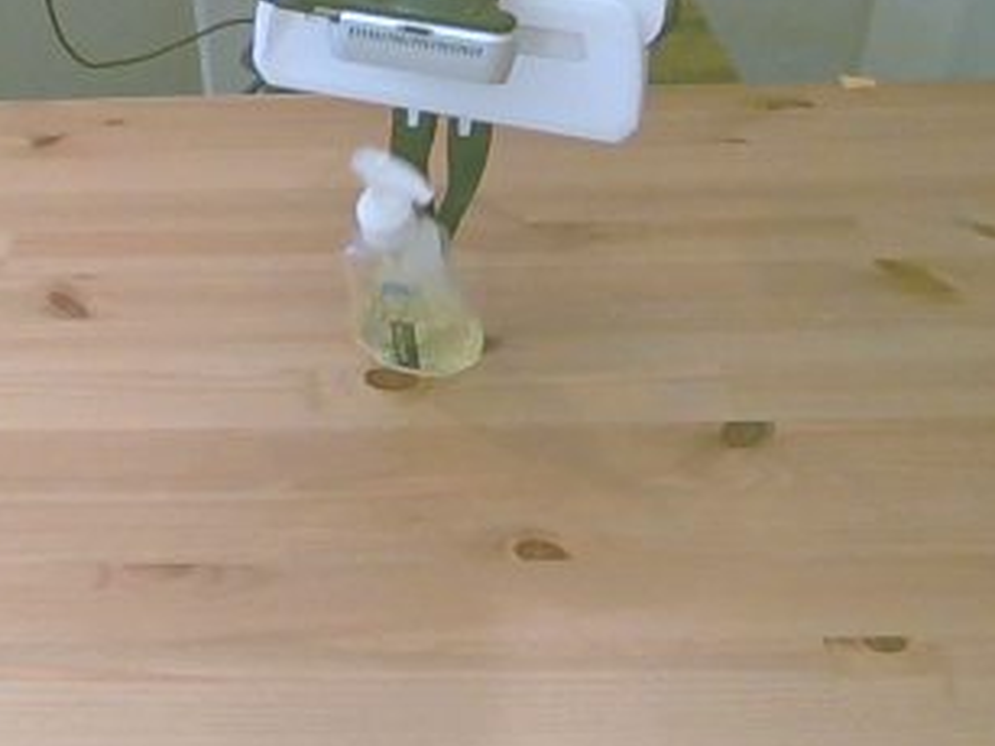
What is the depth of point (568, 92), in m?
0.611
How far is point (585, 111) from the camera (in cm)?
61.2
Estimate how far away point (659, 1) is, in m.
0.593
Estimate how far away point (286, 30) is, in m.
0.647
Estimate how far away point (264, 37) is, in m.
0.651
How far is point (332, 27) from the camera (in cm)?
63.9
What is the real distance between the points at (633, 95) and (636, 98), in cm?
0.2
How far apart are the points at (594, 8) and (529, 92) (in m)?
0.053
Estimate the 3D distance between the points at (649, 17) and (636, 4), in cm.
1.1
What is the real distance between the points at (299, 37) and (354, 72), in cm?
3.4
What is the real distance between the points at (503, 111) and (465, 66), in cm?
3.0
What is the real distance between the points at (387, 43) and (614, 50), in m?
0.111
